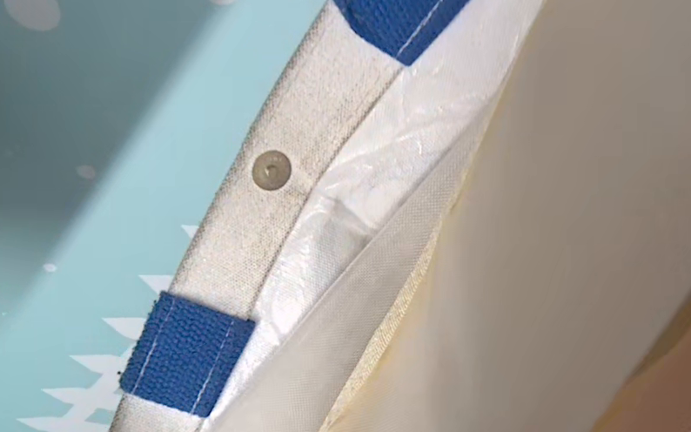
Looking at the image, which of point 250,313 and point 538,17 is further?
point 250,313

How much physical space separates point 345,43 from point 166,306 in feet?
0.352

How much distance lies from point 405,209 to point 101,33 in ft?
0.599

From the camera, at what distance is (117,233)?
0.409 meters

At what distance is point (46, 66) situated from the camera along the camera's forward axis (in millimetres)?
322

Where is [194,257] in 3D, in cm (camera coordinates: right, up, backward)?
(-5.3, -1.5, -21.9)

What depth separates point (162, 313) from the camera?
22.1 cm

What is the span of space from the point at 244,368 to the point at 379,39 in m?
0.121

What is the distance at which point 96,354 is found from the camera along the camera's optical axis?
50.6 cm

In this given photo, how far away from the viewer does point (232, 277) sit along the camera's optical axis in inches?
8.80

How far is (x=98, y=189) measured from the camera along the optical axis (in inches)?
15.03

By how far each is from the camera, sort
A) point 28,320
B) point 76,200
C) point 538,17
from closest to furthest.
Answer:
1. point 538,17
2. point 76,200
3. point 28,320

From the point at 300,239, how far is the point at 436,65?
76 millimetres

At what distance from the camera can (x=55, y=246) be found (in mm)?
411

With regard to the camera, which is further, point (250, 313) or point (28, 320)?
point (28, 320)

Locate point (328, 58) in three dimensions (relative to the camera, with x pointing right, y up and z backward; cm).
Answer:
(-0.4, 4.5, -19.5)

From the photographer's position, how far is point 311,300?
226mm
